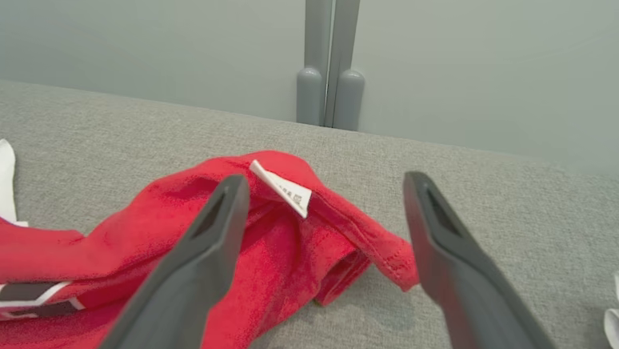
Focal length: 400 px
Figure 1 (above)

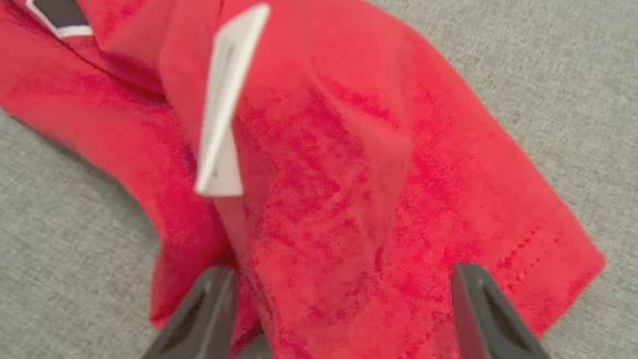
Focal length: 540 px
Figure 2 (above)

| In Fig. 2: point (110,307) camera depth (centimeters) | 12.9 |
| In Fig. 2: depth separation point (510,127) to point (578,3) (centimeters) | 4.7 |
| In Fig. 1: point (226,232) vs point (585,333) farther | point (585,333) |
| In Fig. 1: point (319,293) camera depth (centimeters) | 20.2 |
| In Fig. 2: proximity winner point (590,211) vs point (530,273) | point (530,273) |
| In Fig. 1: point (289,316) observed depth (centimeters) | 19.4 |
